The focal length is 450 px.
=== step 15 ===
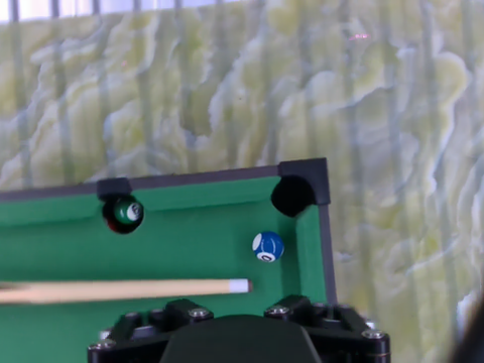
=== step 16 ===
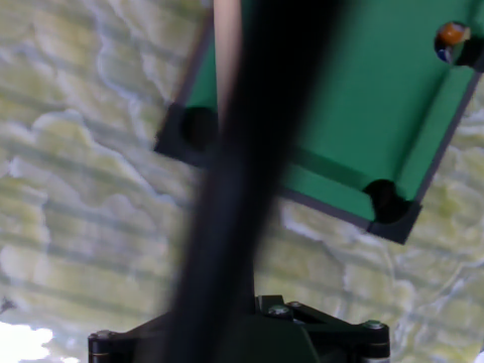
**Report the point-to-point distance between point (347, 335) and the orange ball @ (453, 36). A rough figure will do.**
358 millimeters

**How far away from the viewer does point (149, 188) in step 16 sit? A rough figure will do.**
420 millimeters

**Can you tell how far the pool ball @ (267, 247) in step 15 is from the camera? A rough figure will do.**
368 millimeters

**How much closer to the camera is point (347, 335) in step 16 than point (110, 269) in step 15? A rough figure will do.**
256 millimeters

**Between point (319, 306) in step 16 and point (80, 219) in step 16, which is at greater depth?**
Point (319, 306) in step 16

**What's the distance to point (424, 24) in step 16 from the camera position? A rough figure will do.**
379 millimeters

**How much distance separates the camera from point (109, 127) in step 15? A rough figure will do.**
445 millimeters

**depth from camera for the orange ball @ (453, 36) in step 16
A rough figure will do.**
406 millimeters

